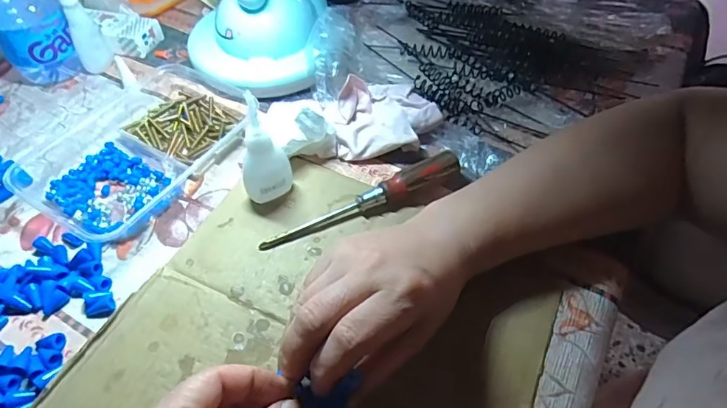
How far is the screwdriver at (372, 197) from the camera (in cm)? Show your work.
Opposite edges: (264, 250), (456, 156)
True span across the line of sight ≈ 15.4 cm
Span in the image = sqrt((456 - 264)^2 + (250 - 156)^2) = 214 px
Focal length ≈ 480 px
Depth = focal length * true span / span in the image = 480 * 15.4 / 214 = 34.5 cm
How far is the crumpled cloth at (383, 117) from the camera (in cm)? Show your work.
Opposite edges: (325, 117), (442, 117)
True span across the line of sight ≈ 9.6 cm
Span in the image = 442 - 325 = 117 px
Depth = focal length * true span / span in the image = 480 * 9.6 / 117 = 39.4 cm
